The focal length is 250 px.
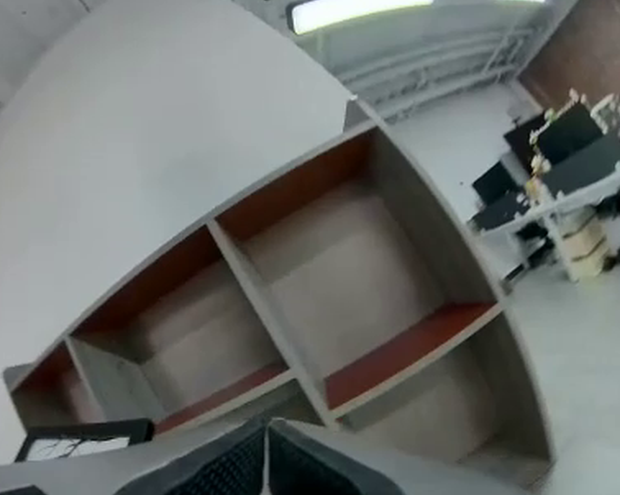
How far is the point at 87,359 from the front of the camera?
0.887 ft

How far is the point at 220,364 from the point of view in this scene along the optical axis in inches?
15.05

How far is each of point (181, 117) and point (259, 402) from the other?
62.8cm

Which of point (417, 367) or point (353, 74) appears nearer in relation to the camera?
point (417, 367)

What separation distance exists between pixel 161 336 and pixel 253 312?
18.9cm

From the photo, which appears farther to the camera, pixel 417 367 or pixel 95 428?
pixel 417 367

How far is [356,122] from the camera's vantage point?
0.389m

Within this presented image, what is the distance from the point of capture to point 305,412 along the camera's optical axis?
34.1 centimetres

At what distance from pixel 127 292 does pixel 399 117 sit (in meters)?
4.371

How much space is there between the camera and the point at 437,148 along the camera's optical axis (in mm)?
3642

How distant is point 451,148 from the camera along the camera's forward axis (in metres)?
3.669

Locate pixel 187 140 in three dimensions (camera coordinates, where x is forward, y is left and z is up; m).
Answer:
(0.498, 0.257, 0.246)

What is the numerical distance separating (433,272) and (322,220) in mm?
214

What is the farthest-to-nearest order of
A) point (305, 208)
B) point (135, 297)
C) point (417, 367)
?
1. point (305, 208)
2. point (135, 297)
3. point (417, 367)

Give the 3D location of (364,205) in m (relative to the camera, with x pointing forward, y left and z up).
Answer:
(0.452, -0.098, 0.075)

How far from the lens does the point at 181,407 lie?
1.147 feet

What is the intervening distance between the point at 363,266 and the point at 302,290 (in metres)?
0.111

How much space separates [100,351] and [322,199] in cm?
47.9

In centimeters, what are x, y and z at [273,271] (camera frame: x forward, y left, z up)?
(41.7, 6.2, -4.0)

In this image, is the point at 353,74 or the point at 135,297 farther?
the point at 353,74

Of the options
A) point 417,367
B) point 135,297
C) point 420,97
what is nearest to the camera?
point 417,367

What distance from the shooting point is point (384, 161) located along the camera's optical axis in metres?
0.388

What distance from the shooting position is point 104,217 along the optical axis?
456 mm
